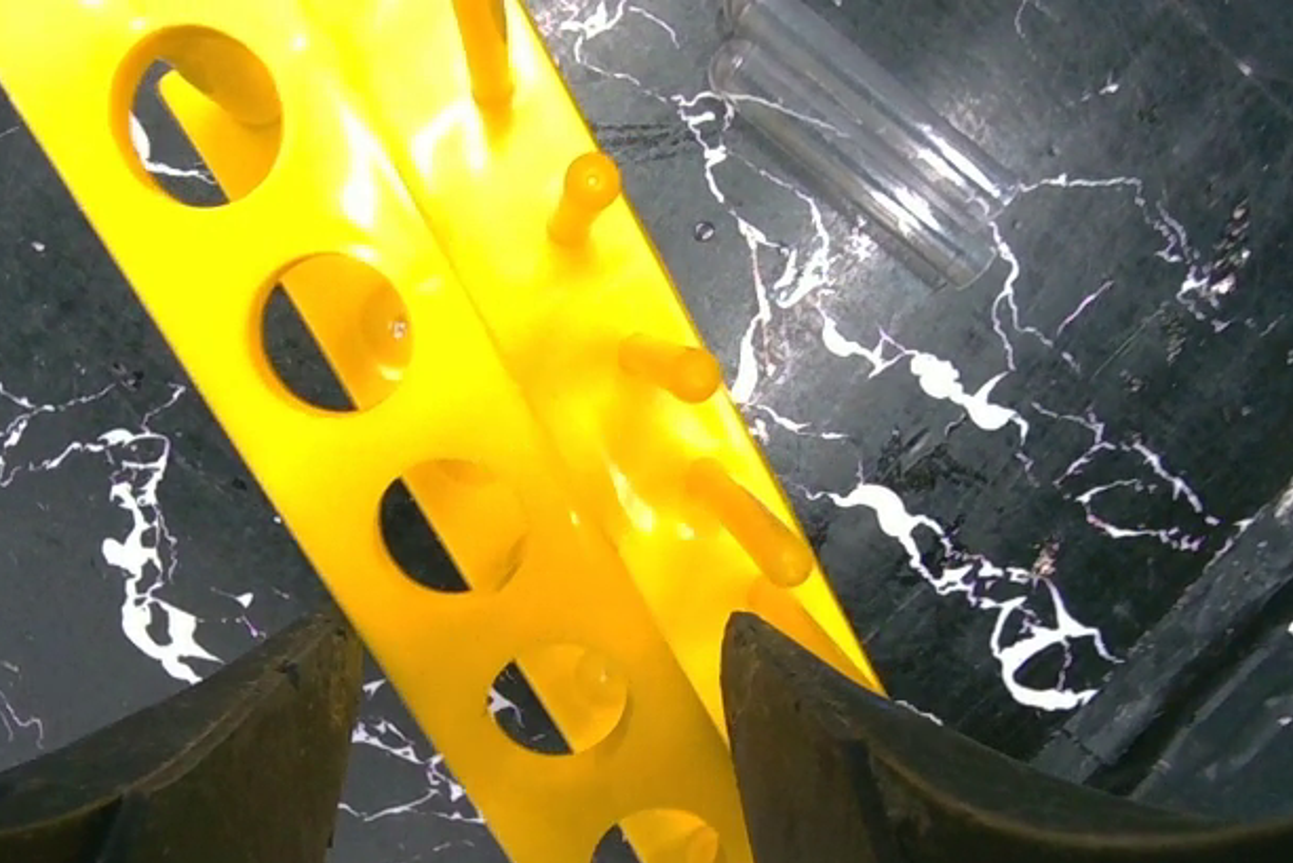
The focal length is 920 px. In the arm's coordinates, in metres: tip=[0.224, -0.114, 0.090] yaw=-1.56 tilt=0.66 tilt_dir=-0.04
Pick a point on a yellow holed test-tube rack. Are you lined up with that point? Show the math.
Yellow holed test-tube rack: at (519, 262)
Where the gripper would land, going straight down: (536, 623)
Offset right in the image ≈ -0.001 m
Offset up in the image ≈ 0.057 m
Image right, in the arm's axes = (cos(yaw), sin(yaw)) = (cos(-1.56), sin(-1.56)) = (0.011, -1.000)
Image up, in the arm's axes = (-sin(yaw), cos(yaw)) = (1.000, 0.011)
Move = offset right × image right + offset up × image up = -0.001 × (0.011, -1.000) + 0.057 × (1.000, 0.011) = (0.057, 0.002) m
Goal = tip + move = (0.224, -0.114) + (0.057, 0.002) = (0.281, -0.112) m
Distance to move = √(0.057² + 0.002²) = 0.057 m
Lined up (within 0.02 m)? 0.057 ≥ 0.02, so no
